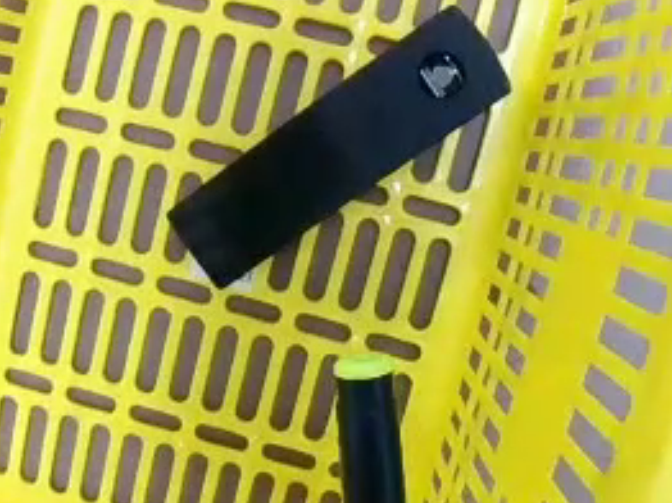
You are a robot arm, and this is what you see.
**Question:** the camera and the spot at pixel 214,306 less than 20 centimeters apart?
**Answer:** no

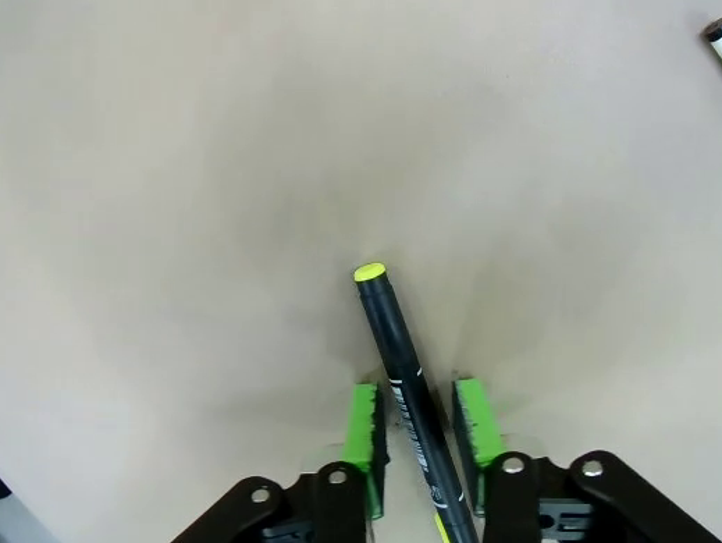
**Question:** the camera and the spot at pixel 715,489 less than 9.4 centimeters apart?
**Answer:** no

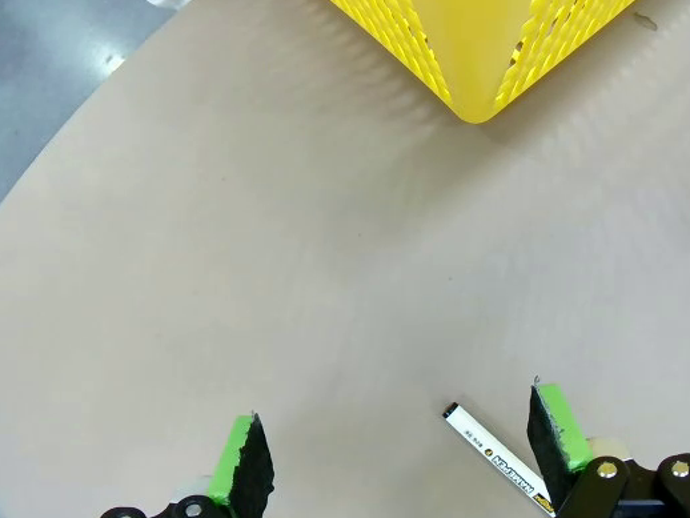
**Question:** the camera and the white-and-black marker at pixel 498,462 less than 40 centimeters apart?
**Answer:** yes

